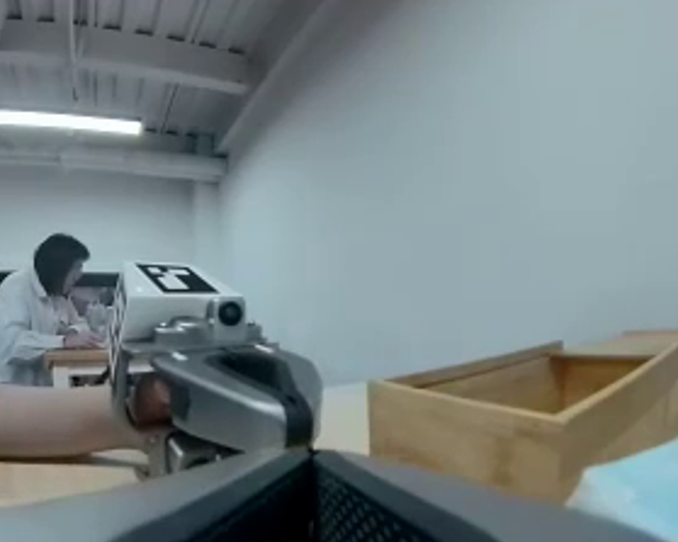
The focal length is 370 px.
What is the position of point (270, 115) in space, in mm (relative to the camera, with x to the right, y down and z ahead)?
(-514, -1210, 2695)

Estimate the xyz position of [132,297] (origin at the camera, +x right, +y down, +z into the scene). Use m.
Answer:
(-0.132, 0.017, 0.214)

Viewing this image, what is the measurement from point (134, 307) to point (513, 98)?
1.329 metres

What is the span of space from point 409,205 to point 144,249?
11.142 feet

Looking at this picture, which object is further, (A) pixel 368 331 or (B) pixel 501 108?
(A) pixel 368 331

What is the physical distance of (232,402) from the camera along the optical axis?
0.158m

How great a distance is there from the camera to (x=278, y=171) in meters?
2.571

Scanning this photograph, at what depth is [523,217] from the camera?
3.738ft

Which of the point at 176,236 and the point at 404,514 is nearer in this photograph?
the point at 404,514

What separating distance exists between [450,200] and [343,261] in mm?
722

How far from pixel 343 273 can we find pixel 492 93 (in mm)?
1106

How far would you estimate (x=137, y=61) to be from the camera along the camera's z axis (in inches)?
94.94

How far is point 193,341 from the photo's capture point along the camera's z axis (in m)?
0.223

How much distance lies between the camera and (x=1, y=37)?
183.7cm

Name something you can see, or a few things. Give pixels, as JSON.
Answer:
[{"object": "box", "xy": [538, 402]}]

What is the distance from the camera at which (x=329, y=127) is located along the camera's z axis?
6.733 feet

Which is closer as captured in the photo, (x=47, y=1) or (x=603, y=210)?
(x=603, y=210)

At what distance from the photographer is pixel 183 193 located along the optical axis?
411.7cm
